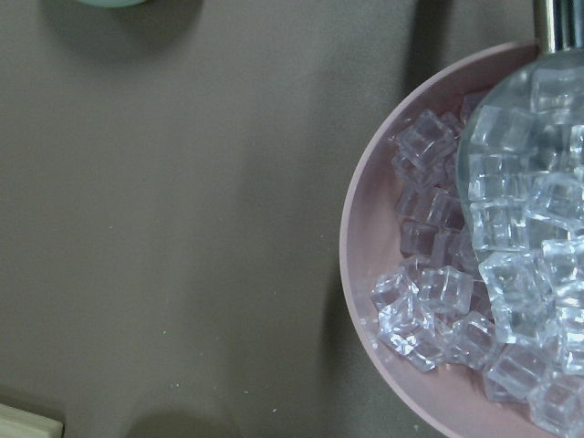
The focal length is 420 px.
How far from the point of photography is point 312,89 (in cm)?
31.0

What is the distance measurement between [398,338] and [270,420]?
13.3 cm

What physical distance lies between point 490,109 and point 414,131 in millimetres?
43

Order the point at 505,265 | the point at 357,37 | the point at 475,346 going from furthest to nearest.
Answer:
the point at 357,37 → the point at 475,346 → the point at 505,265

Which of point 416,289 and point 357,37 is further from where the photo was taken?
point 357,37

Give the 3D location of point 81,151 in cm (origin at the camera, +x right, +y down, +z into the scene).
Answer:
(-16.5, -5.2, 32.8)

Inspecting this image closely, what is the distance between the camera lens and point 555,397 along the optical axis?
211mm

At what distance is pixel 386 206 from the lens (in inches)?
10.65

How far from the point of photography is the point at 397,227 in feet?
0.923

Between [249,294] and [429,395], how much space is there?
0.141 m

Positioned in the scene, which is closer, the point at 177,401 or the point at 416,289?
the point at 416,289

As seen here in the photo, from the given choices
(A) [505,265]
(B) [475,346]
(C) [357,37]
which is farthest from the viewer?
(C) [357,37]

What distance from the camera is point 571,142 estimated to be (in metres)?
0.205

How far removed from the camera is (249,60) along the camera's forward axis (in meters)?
0.316

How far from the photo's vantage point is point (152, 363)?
1.039 ft

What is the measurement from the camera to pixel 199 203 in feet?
1.038

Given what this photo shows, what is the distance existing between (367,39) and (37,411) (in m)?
0.377

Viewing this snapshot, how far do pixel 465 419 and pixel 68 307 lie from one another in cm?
28.6

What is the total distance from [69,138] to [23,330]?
0.510ft

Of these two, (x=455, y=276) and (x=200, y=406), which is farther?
(x=200, y=406)

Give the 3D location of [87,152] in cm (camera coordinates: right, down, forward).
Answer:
(-16.0, -5.0, 32.8)

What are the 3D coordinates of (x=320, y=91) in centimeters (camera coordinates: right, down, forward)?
(2.0, -9.2, 30.9)

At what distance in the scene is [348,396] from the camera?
0.300 m
